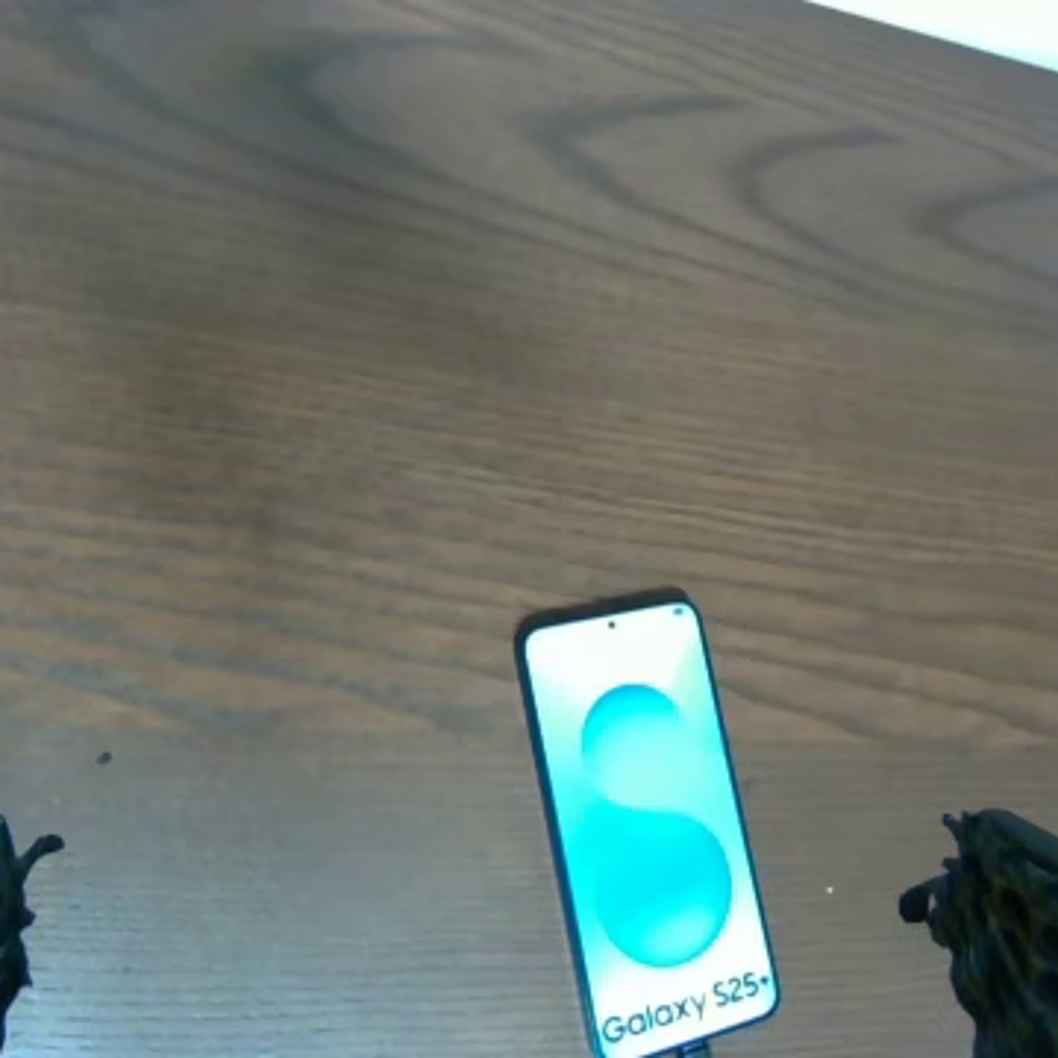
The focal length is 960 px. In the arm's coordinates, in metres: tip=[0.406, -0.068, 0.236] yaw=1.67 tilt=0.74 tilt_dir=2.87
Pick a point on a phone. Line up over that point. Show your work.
Phone: at (665, 924)
Going straight down, the gripper lands at: (245, 783)
Error right in the picture ≈ 0.151 m
Error up in the picture ≈ -0.050 m
Picture right, in the arm's axes = (cos(yaw), sin(yaw)) = (cos(1.67), sin(1.67)) = (-0.099, 0.995)
Picture up, in the arm's axes = (-sin(yaw), cos(yaw)) = (-0.995, -0.099)
Move = error right · picture right + error up · picture up = 0.151 · (-0.099, 0.995) + (-0.050) · (-0.995, -0.099) = (0.035, 0.155) m
Goal = tip + move = (0.406, -0.068) + (0.035, 0.155) = (0.441, 0.087) m
Distance to move = √(0.035² + 0.155²) = 0.159 m
Lined up already (within 0.02 m)? 0.159 ≥ 0.02, so no
